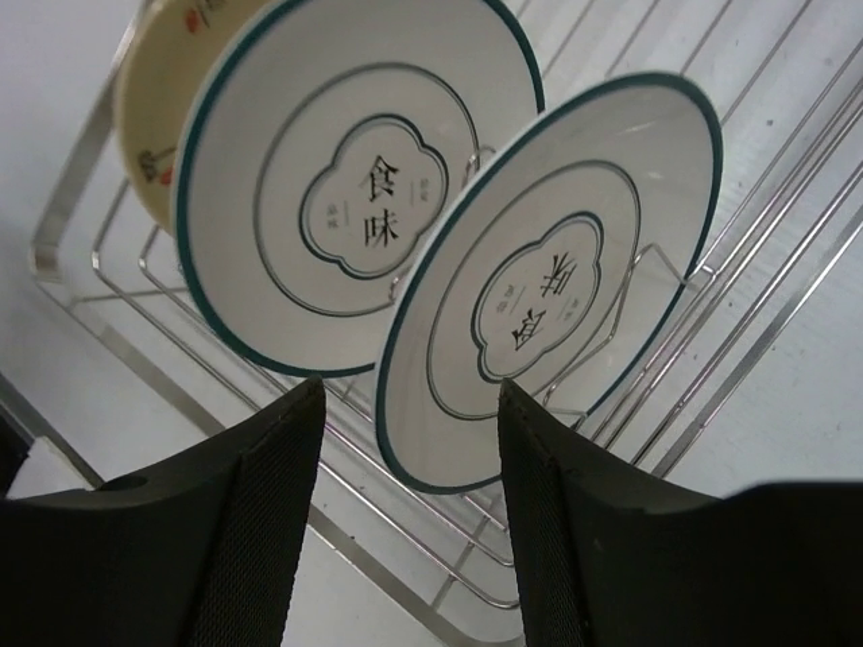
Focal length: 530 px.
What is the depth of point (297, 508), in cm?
11.8
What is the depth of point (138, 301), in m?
0.395
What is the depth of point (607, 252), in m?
0.218
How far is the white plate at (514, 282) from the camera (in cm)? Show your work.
Actual span ≈ 16.1 cm
Edges: (379, 442), (703, 95)
Apparent span = √((703 − 379)² + (442 − 95)²) = 475 px
Depth = focal length × actual span ÷ apparent span = 530 × 16.1 ÷ 475 = 18.0 cm
